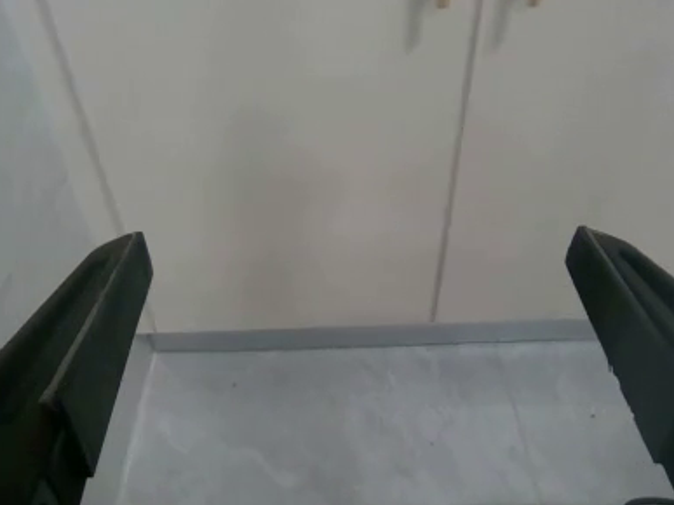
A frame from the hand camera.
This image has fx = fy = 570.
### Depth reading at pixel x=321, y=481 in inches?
About 28.1 inches

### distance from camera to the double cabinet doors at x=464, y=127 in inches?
About 23.6 inches

